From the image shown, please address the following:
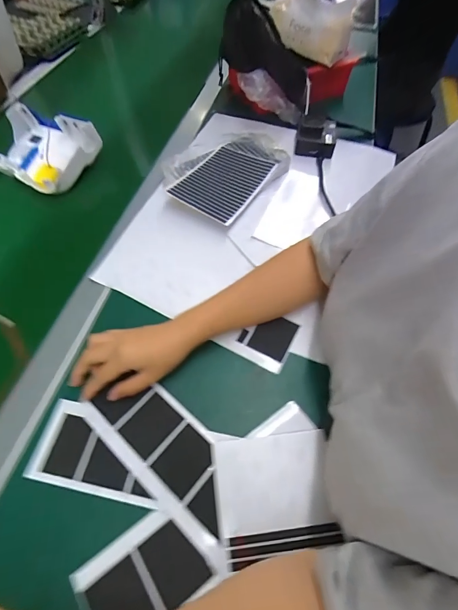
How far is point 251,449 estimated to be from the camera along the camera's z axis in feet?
1.173

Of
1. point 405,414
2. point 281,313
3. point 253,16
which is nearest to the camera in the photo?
point 405,414

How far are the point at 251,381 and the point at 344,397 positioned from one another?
12.2cm

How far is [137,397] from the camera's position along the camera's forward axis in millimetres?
384

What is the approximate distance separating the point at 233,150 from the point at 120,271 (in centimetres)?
31.7

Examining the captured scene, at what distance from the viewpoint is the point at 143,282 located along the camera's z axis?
466mm

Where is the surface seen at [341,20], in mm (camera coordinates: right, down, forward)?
(219, -557, 646)

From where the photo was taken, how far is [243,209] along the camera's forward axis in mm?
538

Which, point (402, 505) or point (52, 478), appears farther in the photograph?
point (52, 478)

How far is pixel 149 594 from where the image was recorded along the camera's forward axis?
0.296 m

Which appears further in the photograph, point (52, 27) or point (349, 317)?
point (52, 27)

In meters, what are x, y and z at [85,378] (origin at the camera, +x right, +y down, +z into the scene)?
(-0.167, 0.085, 0.389)

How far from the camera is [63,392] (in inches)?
15.24

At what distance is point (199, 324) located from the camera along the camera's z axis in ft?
1.288

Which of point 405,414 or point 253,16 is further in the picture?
point 253,16

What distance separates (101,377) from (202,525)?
18.0 cm

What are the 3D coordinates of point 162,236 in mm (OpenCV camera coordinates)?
(-99, -101, 491)

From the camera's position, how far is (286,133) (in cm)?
67.4

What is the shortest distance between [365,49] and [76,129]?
0.934 metres

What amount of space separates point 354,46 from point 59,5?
90.1cm

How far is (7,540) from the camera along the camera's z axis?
0.322 metres

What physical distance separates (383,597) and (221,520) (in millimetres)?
158

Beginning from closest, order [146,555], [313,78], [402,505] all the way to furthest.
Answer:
[402,505]
[146,555]
[313,78]
